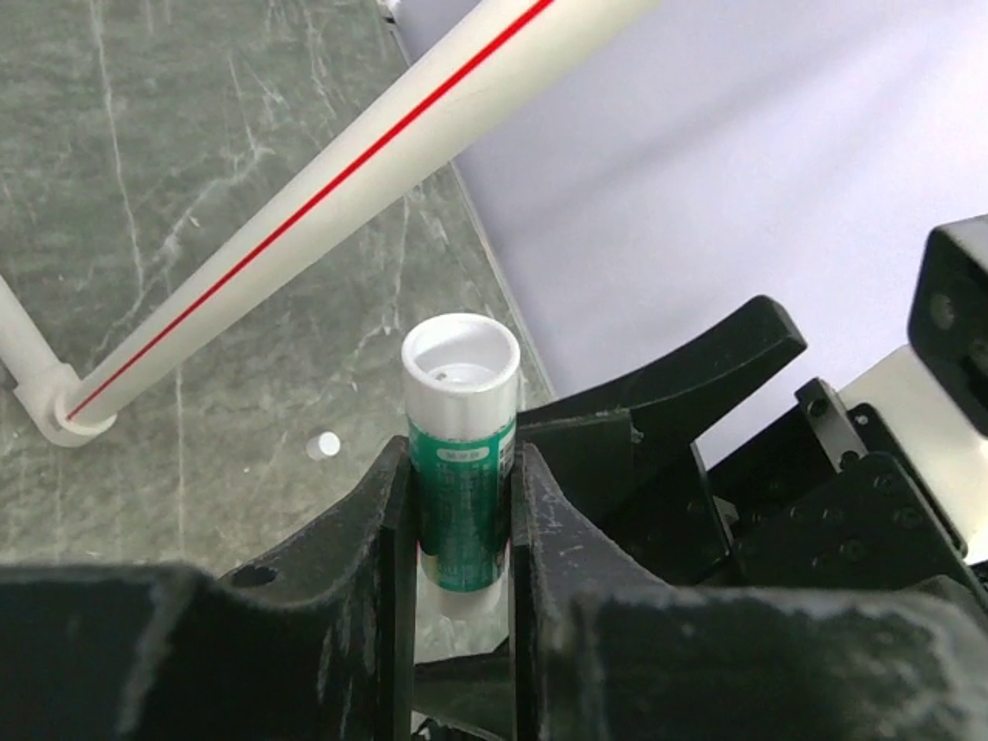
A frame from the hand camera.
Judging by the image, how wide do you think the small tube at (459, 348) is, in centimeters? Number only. 1.7
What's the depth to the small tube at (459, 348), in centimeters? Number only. 11.3
